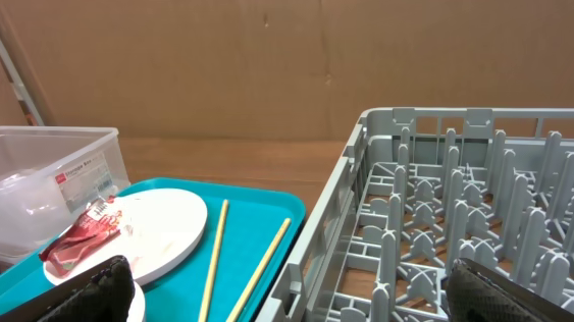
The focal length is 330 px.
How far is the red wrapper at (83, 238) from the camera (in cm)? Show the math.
Actual size ~ 10.0 cm
Endpoints: (54, 266), (115, 208)
Size in pixels = sqrt((115 - 54)**2 + (266 - 208)**2) = 84 px
Distance from the camera = focal length * actual size / size in pixels = 330 * 10.0 / 84 = 39.3 cm
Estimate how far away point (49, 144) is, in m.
0.58
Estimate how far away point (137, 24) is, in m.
0.67
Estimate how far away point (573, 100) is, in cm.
48.2
